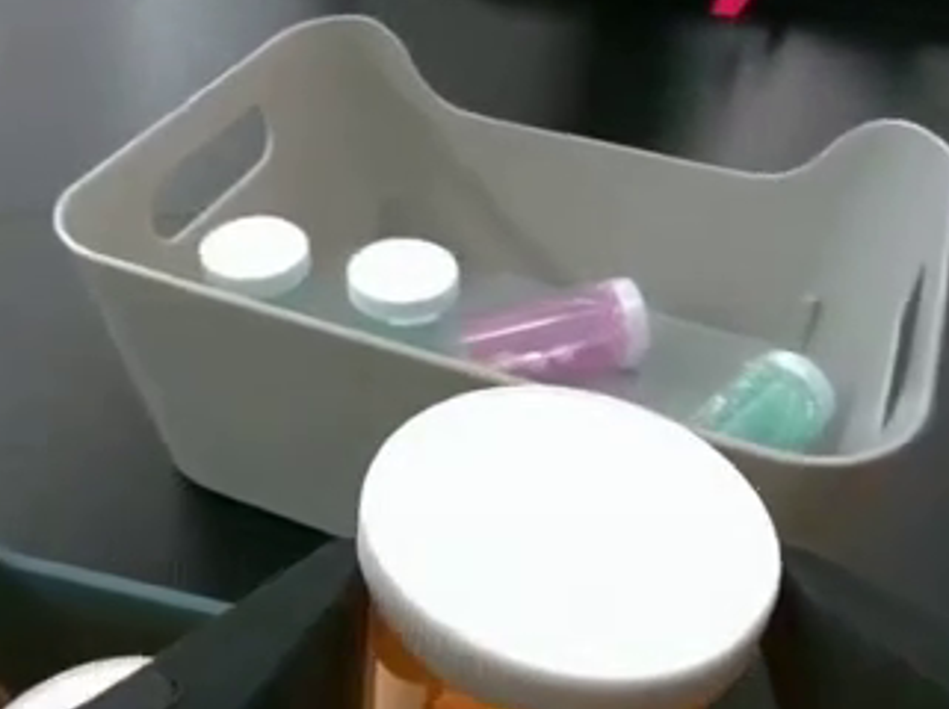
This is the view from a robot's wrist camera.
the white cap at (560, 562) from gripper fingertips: 19 mm
